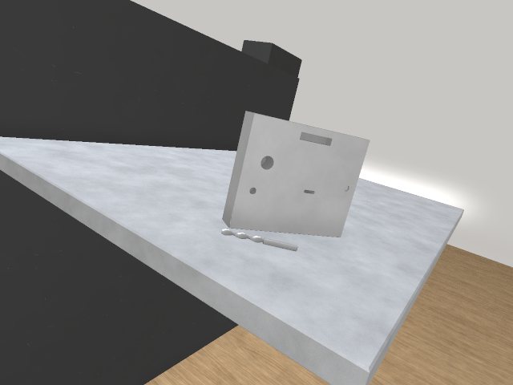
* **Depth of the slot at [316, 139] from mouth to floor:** 0.013 m
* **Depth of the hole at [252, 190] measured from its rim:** 0.012 m
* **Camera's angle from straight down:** 77°
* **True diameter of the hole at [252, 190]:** 0.010 m
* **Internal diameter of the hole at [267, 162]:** 0.019 m
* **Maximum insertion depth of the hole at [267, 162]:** 0.027 m
